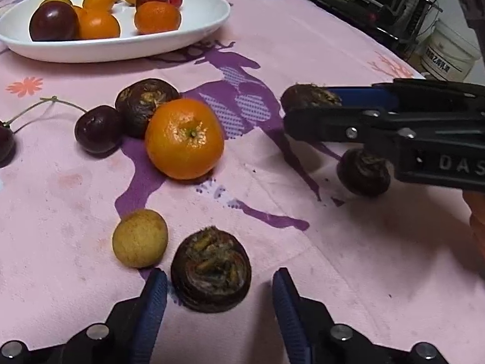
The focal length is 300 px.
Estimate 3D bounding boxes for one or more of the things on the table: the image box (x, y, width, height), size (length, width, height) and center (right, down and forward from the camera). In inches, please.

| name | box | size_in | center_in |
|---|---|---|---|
| dark red cherry | [75, 105, 49, 51] | [1.0, 0.8, 0.8] | [-3.1, -1.1, 5.9] |

